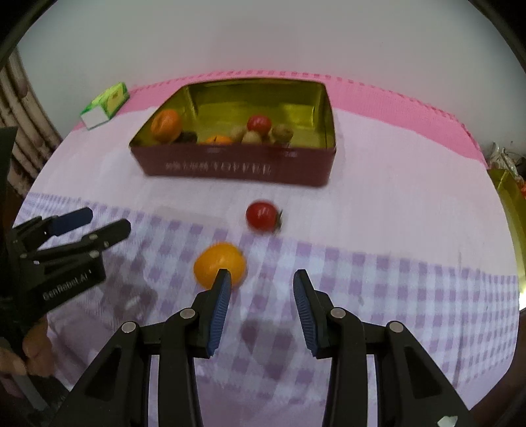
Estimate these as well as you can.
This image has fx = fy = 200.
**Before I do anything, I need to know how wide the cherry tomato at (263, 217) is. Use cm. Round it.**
3 cm

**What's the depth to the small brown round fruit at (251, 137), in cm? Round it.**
21 cm

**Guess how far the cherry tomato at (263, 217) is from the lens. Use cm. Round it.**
16 cm

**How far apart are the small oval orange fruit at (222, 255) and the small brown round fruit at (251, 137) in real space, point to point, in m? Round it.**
0.14 m

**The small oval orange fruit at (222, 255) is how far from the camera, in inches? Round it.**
6 in

